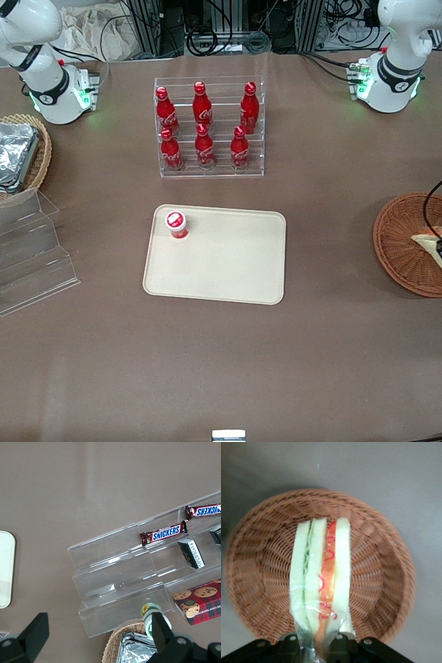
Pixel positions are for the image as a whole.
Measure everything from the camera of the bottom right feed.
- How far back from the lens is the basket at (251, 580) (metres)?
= 0.313
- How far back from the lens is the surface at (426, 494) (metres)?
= 0.257
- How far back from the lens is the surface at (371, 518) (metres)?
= 0.226
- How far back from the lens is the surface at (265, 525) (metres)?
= 0.275
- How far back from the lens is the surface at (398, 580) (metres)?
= 0.258
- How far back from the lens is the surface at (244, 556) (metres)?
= 0.290
